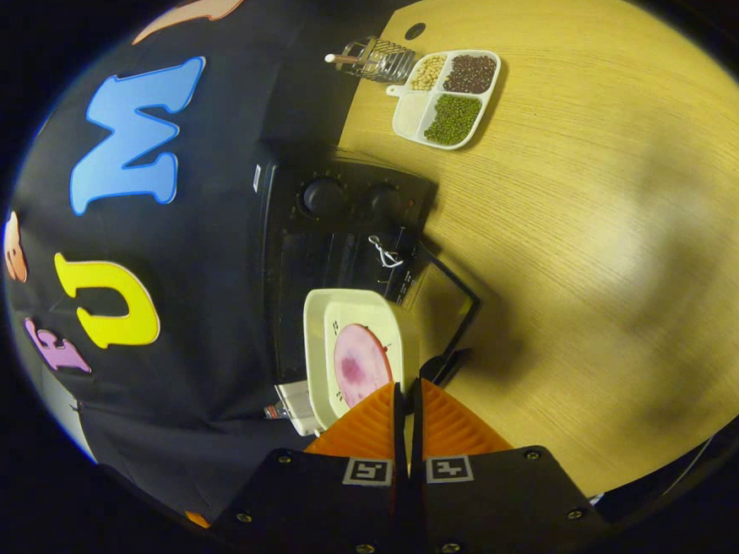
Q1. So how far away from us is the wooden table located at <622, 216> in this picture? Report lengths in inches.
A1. Roughly 5.1in.

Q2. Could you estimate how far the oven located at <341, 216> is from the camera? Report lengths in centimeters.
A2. Roughly 26.2cm from the viewpoint.

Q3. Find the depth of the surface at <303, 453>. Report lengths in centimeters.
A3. The camera is 6.9cm from the surface at <303, 453>.

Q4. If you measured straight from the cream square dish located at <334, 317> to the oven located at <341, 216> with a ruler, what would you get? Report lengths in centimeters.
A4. 11.1cm

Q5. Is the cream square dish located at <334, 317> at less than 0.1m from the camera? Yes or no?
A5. no

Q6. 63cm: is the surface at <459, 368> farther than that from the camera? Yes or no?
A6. no

